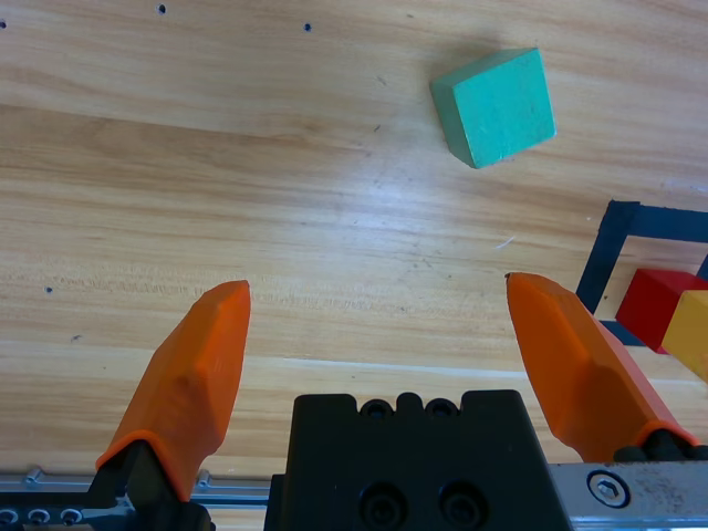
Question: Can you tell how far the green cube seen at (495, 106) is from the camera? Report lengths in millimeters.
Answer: Somewhere near 192 mm.

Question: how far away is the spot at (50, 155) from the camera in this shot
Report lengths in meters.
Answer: Its depth is about 0.220 m.

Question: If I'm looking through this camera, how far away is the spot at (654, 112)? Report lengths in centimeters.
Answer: Estimated at 24.0 cm.

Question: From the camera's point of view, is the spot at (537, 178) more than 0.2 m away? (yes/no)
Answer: Yes.

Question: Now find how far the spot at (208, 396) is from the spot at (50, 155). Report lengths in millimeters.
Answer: My estimate is 193 mm.

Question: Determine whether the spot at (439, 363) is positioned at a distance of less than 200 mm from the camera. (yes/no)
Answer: No.

